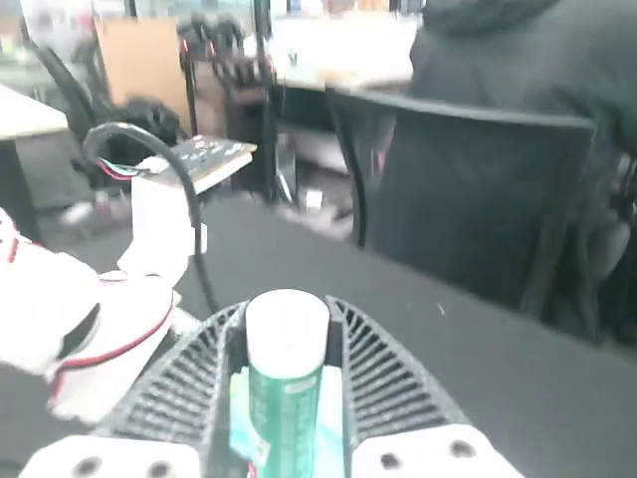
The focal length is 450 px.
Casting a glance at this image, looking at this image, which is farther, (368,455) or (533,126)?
(533,126)

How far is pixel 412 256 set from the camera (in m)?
0.75

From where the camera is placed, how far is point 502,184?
600 millimetres

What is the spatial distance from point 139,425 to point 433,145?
0.61 m

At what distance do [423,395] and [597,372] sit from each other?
39.5 cm

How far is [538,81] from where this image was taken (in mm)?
578

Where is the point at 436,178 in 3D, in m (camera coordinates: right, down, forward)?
(0.180, -0.081, 0.659)

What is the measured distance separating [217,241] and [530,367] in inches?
15.63

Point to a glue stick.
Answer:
(287,393)

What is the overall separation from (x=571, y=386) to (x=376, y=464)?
390mm

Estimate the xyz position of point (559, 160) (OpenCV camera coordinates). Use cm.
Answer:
(30.1, -9.0, 55.3)

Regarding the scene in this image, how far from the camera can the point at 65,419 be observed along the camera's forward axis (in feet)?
1.19

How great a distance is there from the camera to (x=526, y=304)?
0.66 m

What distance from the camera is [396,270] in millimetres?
542

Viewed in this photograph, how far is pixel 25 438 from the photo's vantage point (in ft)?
1.14

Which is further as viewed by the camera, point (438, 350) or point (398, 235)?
point (398, 235)

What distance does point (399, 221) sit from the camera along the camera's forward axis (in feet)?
2.41
